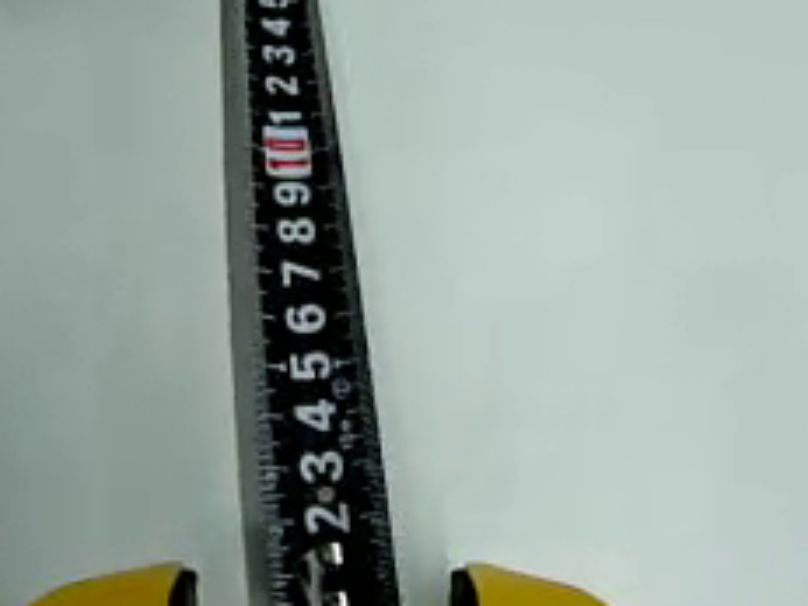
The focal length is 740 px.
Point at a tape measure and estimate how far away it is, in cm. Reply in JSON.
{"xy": [320, 520], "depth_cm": 12.7}
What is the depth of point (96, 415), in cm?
14.9
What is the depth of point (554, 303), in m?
0.16
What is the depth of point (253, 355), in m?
0.15
